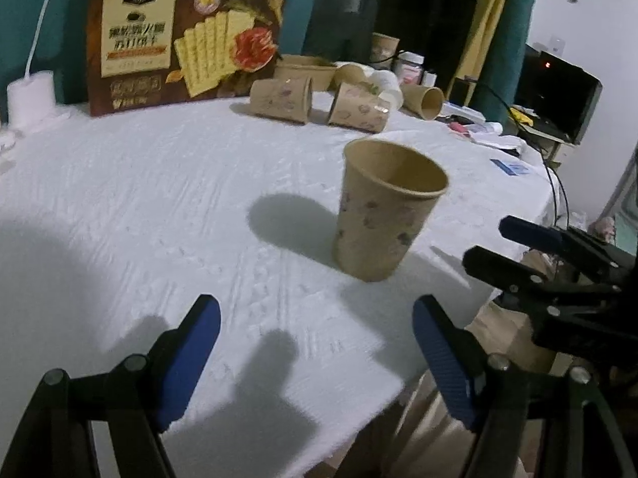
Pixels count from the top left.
Input: The brown paper cup at pixel column 392, row 188 less wide than 3 inches? (Y/N)
Output: Y
Input: Please determine how far apart the cracker box at pixel column 176, row 26 and the yellow drape at pixel column 476, row 42 are. (Unit: inches) Use a full sentence.
Output: Measured point to point, the cracker box at pixel column 176, row 26 and the yellow drape at pixel column 476, row 42 are 41.6 inches apart.
Input: Compute the depth of the yellow drape at pixel column 476, row 42 in camera coordinates. (Unit: inches) Use a full sentence.
Output: The yellow drape at pixel column 476, row 42 has a depth from the camera of 36.3 inches.
Input: Can you estimate how long the brown paper cup at pixel column 392, row 188 is (inches)? Use a full sentence.
Output: The overall length of the brown paper cup at pixel column 392, row 188 works out to 4.0 inches.
